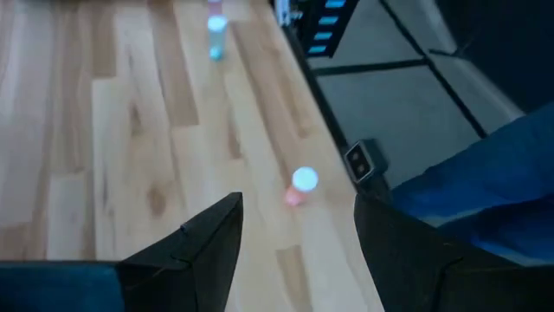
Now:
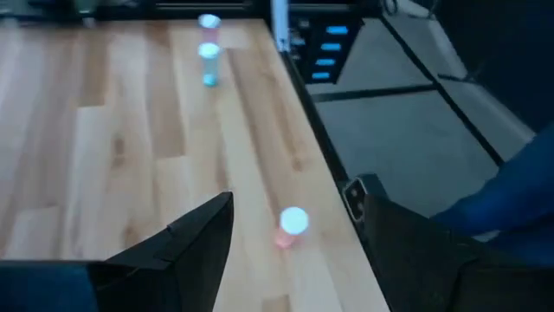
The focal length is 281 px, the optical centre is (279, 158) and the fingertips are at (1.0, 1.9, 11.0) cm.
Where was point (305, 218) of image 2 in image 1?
[315, 176]
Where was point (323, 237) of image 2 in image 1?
[328, 196]
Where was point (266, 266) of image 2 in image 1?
[278, 221]
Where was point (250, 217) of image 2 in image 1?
[262, 178]
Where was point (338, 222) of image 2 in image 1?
[340, 182]
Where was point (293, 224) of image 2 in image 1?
[304, 181]
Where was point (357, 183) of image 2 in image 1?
[358, 147]
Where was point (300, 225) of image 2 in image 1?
[311, 182]
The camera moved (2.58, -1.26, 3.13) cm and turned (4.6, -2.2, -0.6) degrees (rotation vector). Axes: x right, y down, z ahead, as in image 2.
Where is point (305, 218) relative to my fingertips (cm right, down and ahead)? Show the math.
Match in image 1: (315, 176)
Lens distortion: small
With the camera's turn undone = (315, 176) rotated by (-4.6, 2.2, 0.6) degrees = (326, 199)
Shift in x = 326 − 305 = 21 px
Pixels from centre = 326 − 279 = 47 px
Depth = (focal length × move right − pixels from centre × move ahead) / shift = (281 × 2.58 − 47 × 3.13) / 21 = (724.98 − 147.11) / 21 = 577.87 / 21 = 27.5 cm
Right of the camera = (x − centre x) × depth / focal length = (305 − 279) × 27.5 / 281 = 2.5 cm
Down from the camera = (y − centre y) × depth / focal length = (218 − 158) × 27.5 / 281 = 5.9 cm
From the fingertips = (right, down, depth) − fingertips = (2.5, 5.9, 27.5) − (1.0, 1.9, 11.0) = (1.5, 4.0, 16.5) cm
Between the fingers? no
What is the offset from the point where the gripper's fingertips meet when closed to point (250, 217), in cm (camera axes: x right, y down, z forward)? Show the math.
Match in image 1: (262, 178)
Lens distortion: small
With the camera's turn undone = (262, 178) rotated by (-4.6, 2.2, 0.6) degrees = (272, 201)
Shift in x = 272 − 250 = 22 px
Pixels from centre = 272 − 279 = -7 px
Depth = (focal length × move right − pixels from centre × move ahead) / shift = (281 × 2.58 − (-7) × 3.13) / 22 = (724.98 − (-21.91)) / 22 = 746.89 / 22 = 33.9 cm
Right of the camera = (x − centre x) × depth / focal length = (250 − 279) × 33.9 / 281 = -3.5 cm
Down from the camera = (y − centre y) × depth / focal length = (217 − 158) × 33.9 / 281 = 7.1 cm
From the fingertips = (right, down, depth) − fingertips = (-3.5, 7.1, 33.9) − (1.0, 1.9, 11.0) = (-4.5, 5.2, 22.9) cm
Between the fingers? no
